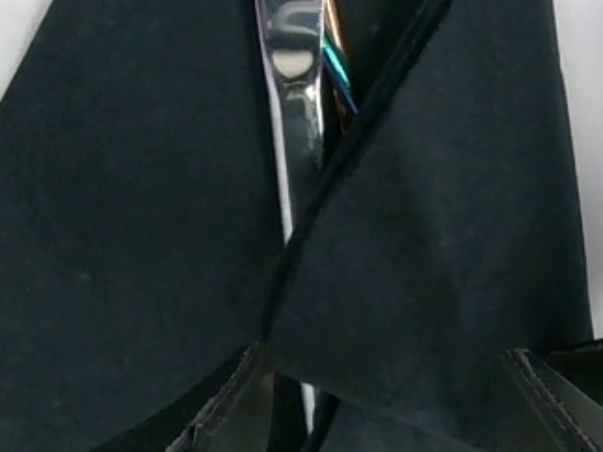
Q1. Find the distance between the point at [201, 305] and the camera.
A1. ~17 cm

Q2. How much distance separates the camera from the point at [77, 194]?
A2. ~17 cm

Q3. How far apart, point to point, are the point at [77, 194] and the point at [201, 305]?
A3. ~4 cm

